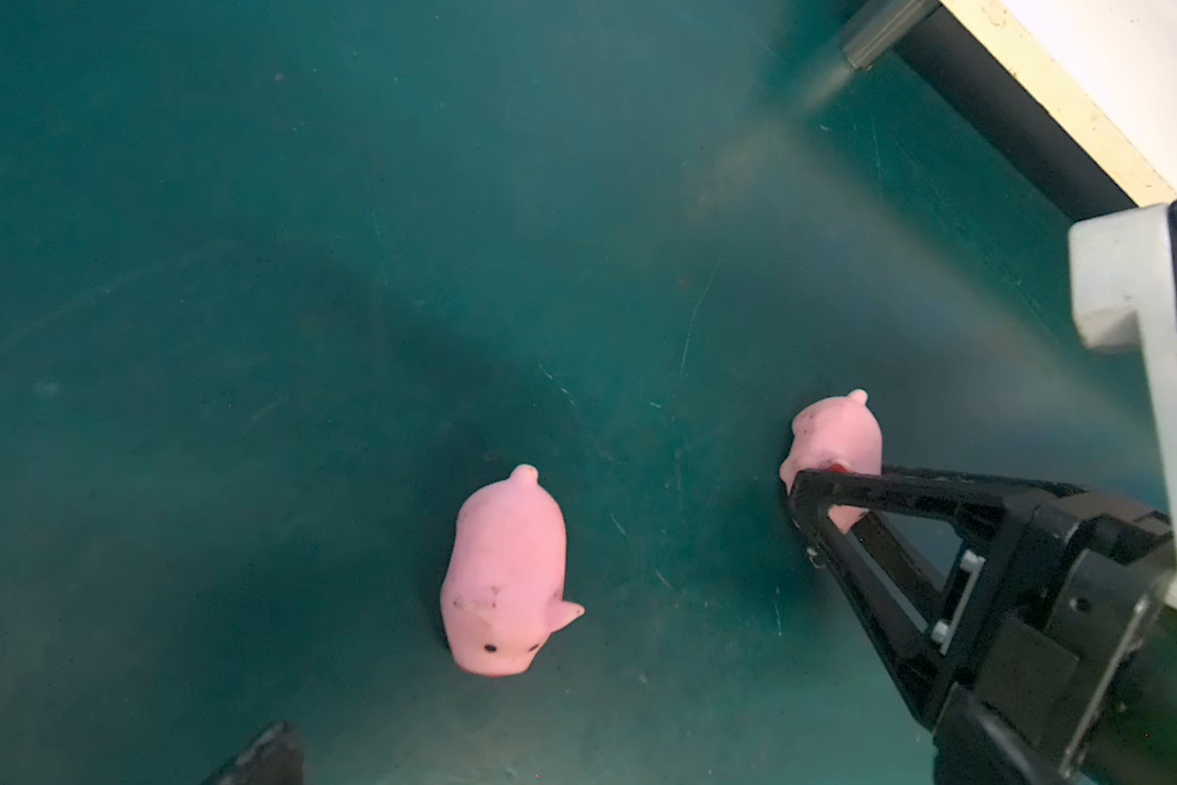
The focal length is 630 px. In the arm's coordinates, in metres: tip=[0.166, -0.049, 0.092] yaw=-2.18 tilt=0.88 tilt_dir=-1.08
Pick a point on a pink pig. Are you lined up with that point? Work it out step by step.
Pink pig: at (508, 609)
Spot straight below the gripper: (469, 676)
Gap right in the picture ≈ 0.005 m
Gap up in the picture ≈ 0.016 m
Picture right, in the arm's axes = (cos(yaw), sin(yaw)) = (cos(-2.18), sin(-2.18)) = (-0.572, -0.820)
Picture up, in the arm's axes = (-sin(yaw), cos(yaw)) = (0.820, -0.572)
Move = gap right × picture right + gap up × picture up = 0.005 × (-0.572, -0.820) + 0.016 × (0.820, -0.572) = (0.010, -0.013) m
Goal = tip + move = (0.166, -0.049) + (0.010, -0.013) = (0.176, -0.062) m
Length of the move = √(0.010² + (-0.013)²) = 0.016 m
Lined up (within 0.02 m)? 0.016 < 0.02, so yes
